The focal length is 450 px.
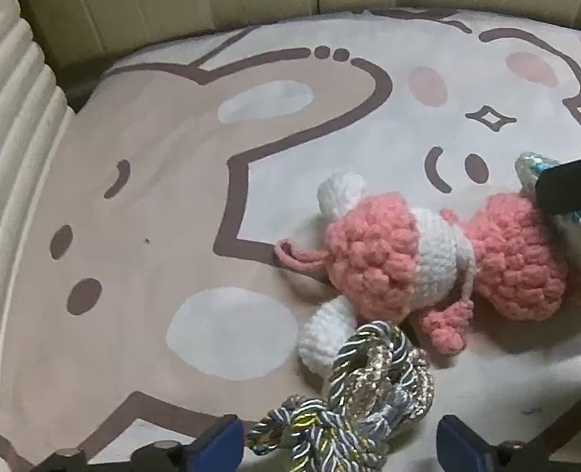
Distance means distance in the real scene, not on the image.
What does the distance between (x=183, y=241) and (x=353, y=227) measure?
10.6 cm

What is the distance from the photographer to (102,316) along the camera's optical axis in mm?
223

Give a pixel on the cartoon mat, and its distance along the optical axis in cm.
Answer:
(133,255), 24.2 cm

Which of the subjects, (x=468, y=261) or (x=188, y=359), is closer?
(x=468, y=261)

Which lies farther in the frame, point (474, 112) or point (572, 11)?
point (572, 11)

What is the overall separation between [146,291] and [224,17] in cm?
26.6

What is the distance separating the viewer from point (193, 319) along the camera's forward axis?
21.3 cm

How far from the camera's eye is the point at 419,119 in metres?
0.278

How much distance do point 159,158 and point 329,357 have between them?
0.182m

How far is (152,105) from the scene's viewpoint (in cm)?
32.0

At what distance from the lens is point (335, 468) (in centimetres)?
13.2

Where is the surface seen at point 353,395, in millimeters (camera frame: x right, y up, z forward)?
(21, -54, 144)

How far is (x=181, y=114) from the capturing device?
307 mm

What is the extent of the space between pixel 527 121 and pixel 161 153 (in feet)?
0.816

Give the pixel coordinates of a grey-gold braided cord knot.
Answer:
(348,422)

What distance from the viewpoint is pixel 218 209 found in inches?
9.89

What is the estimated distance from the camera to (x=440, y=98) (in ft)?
0.951

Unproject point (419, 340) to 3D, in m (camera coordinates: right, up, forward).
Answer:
(0.058, -0.046, 0.190)
